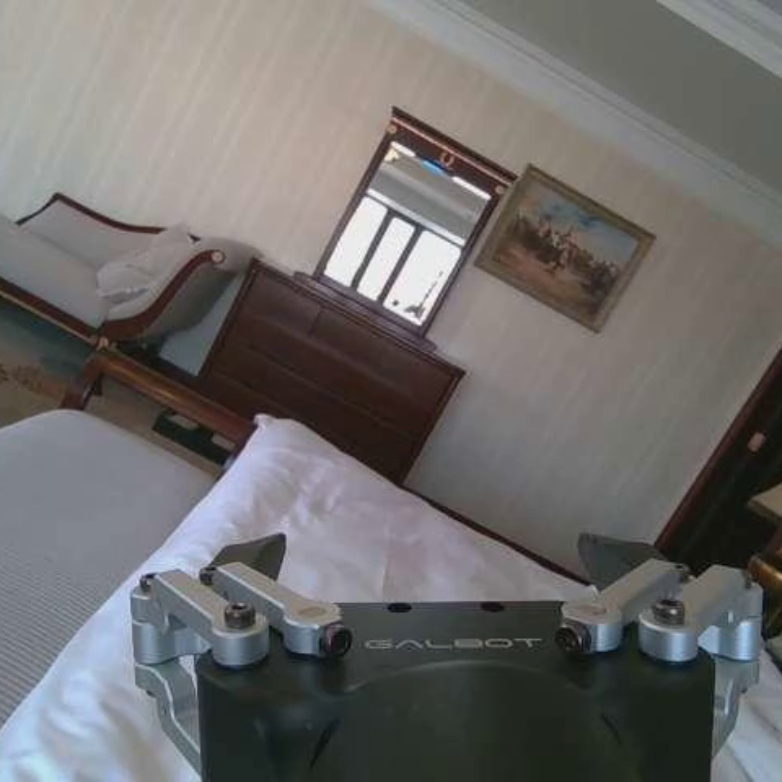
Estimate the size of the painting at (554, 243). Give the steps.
Physical size ≈ 78.7 cm
Edge pixels: (501, 213), (625, 284)
Size in the image = √((625 - 501)² + (284 - 213)²) = 143 px
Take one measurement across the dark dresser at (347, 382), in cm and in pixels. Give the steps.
Physical size ≈ 111.8 cm
Edge pixels: (225, 321), (432, 424)
Size in the image = √((432 - 225)² + (424 - 321)²) = 231 px
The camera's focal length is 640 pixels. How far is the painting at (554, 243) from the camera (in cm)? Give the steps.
Distance = focal length · physical size / size in the image = 640 · 78.7 / 143 = 352.2 cm
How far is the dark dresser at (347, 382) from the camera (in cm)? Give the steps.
Distance = focal length · physical size / size in the image = 640 · 111.8 / 231 = 309.7 cm
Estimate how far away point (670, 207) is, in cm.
344.5
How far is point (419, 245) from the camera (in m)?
3.444
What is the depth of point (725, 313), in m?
3.542
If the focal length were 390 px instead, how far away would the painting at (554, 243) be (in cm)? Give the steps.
Distance = focal length · physical size / size in the image = 390 · 78.7 / 143 = 214.6 cm
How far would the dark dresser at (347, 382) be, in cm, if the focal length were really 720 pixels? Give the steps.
Distance = focal length · physical size / size in the image = 720 · 111.8 / 231 = 348.5 cm
